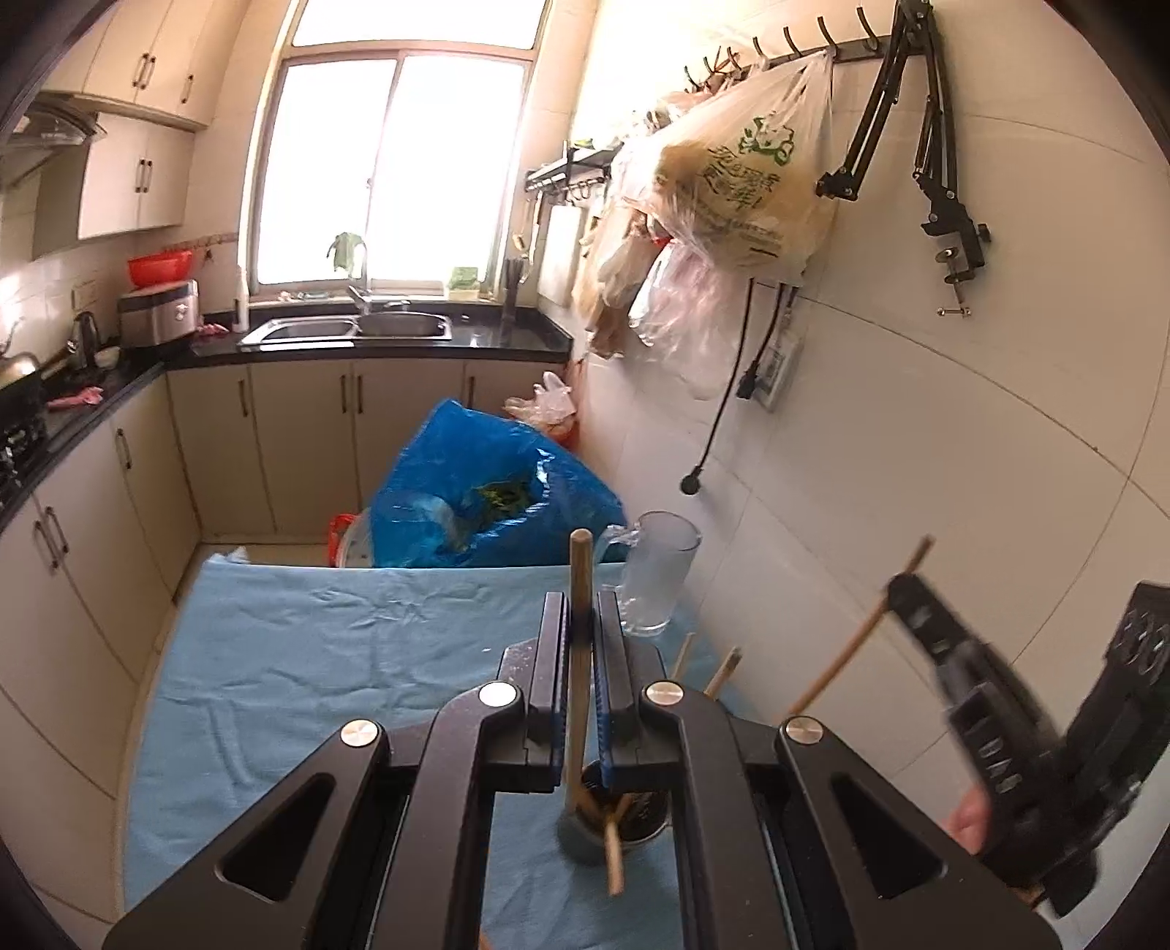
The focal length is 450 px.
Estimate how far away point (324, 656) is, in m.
0.426
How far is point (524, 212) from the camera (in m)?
1.580
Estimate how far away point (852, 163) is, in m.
0.341
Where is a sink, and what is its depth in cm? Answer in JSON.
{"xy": [351, 329], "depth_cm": 135.0}
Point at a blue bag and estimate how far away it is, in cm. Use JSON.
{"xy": [482, 498], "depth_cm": 87.1}
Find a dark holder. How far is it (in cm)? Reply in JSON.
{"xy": [622, 818], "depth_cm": 28.2}
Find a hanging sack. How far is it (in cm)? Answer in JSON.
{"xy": [745, 191], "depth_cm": 39.6}
